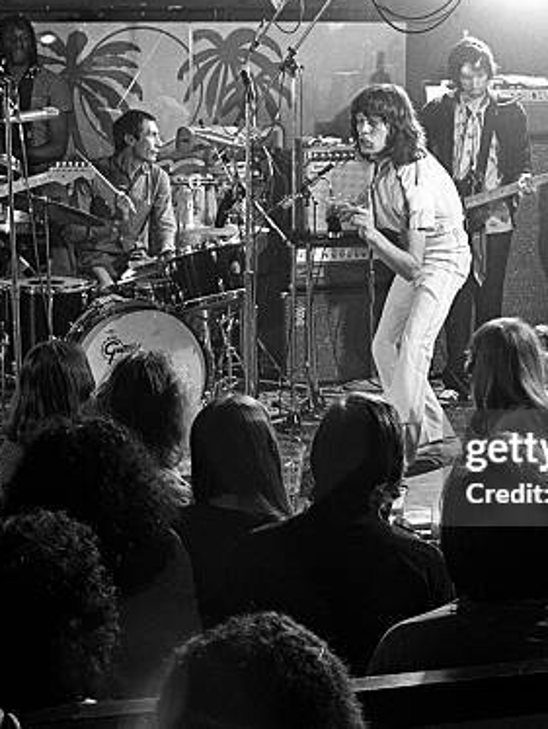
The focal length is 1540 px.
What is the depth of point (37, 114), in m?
7.191
